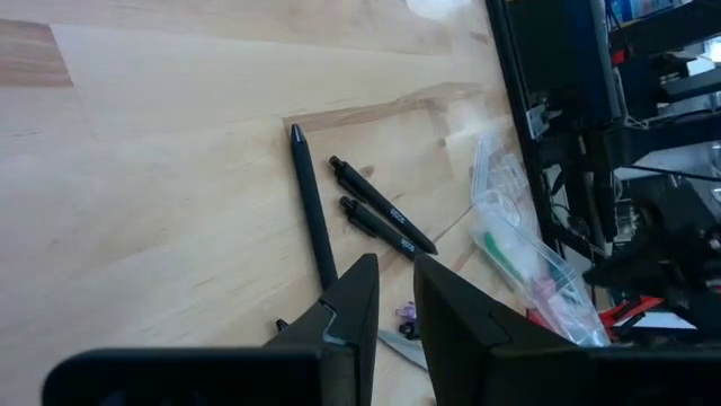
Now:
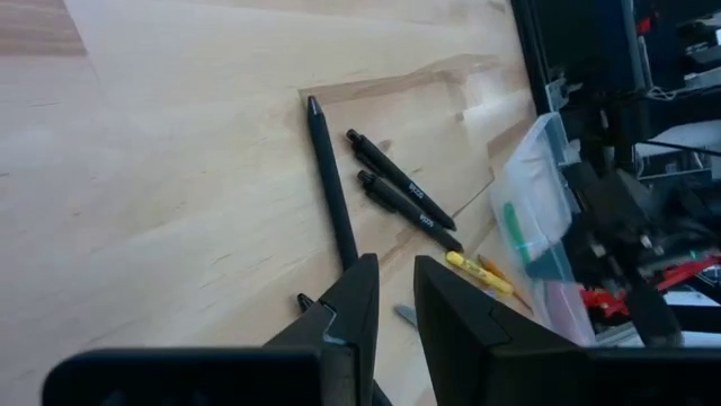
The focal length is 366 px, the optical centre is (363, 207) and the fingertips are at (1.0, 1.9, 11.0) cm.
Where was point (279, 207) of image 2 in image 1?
[261, 232]
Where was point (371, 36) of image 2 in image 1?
[355, 66]
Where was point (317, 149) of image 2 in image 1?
[299, 175]
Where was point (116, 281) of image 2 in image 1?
[93, 307]
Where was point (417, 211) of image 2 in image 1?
[398, 236]
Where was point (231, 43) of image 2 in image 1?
[217, 73]
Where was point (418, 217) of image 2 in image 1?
[399, 241]
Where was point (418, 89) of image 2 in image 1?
[401, 116]
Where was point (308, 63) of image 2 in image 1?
[292, 92]
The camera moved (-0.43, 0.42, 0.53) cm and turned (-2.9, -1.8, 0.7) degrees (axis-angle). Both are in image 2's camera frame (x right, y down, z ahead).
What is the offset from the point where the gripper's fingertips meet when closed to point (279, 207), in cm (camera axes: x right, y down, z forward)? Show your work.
Same point in image 1: (261, 232)
Lens distortion: small
Corrected for the turn = (261, 232) rotated by (2.9, 1.8, -0.7) degrees = (274, 214)
Shift in y = 214 − 207 = 7 px, too small to triangulate
Depth ≈ 18.8 cm
Right of the camera = (x − centre x) × depth / focal length = (279 − 363) × 18.8 / 366 = -4.3 cm
Down from the camera = (y − centre y) × depth / focal length = (207 − 207) × 18.8 / 366 = 0.0 cm
Offset = (right, down, depth) − fingertips = (-4.3, 0.0, 18.8) − (1.0, 1.9, 11.0) = (-5.3, -1.9, 7.8) cm
Is that point where the fingertips would close? no
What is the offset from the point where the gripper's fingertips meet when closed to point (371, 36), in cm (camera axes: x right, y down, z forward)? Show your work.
Same point in image 1: (355, 66)
Lens distortion: small
Corrected for the turn = (355, 66) rotated by (2.9, 1.8, -0.7) degrees = (365, 44)
Shift in y = 44 − 36 = 8 px, too small to triangulate
Depth ≈ 27.0 cm
Right of the camera = (x − centre x) × depth / focal length = (371 − 363) × 27.0 / 366 = 0.6 cm
Down from the camera = (y − centre y) × depth / focal length = (36 − 207) × 27.0 / 366 = -12.6 cm
Offset = (right, down, depth) − fingertips = (0.6, -12.6, 27.0) − (1.0, 1.9, 11.0) = (-0.4, -14.5, 16.0) cm
Is that point where the fingertips would close? no
